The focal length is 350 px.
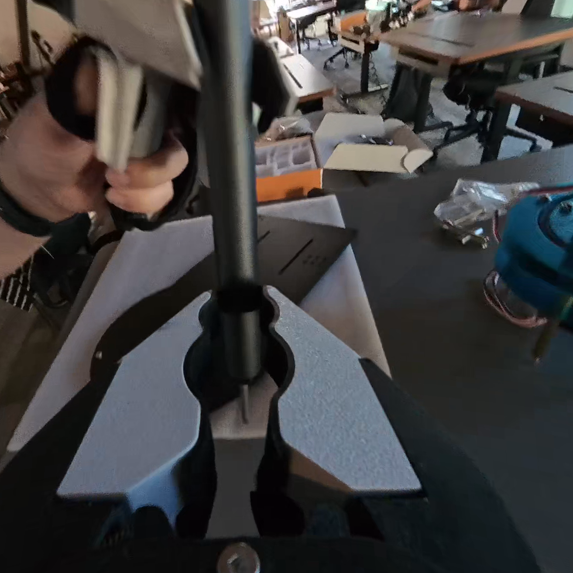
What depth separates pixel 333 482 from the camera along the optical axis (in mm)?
63

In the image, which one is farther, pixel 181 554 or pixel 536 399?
pixel 536 399

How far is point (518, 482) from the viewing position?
0.19m

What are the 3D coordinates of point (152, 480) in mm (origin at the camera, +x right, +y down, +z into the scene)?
(-25, 36, 59)

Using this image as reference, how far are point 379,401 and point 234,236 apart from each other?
70 mm

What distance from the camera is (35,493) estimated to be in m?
0.06

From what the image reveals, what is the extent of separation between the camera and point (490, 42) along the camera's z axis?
2286 millimetres

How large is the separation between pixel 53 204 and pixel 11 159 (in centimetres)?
3.1

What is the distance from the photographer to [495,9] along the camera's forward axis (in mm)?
3989

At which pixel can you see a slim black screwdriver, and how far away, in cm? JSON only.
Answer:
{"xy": [229, 174], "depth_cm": 11.2}

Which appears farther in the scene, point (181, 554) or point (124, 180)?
point (124, 180)

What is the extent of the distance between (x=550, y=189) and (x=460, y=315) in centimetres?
9.8

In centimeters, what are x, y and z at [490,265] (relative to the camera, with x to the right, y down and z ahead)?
(17.1, -1.4, 32.8)

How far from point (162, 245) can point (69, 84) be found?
0.29m

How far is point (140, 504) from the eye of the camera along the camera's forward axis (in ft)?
0.19

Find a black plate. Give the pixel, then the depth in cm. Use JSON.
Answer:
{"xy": [302, 252], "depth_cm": 36.6}

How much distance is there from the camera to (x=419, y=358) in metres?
0.26

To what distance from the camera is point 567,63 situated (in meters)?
2.92

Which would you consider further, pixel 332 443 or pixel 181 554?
pixel 332 443
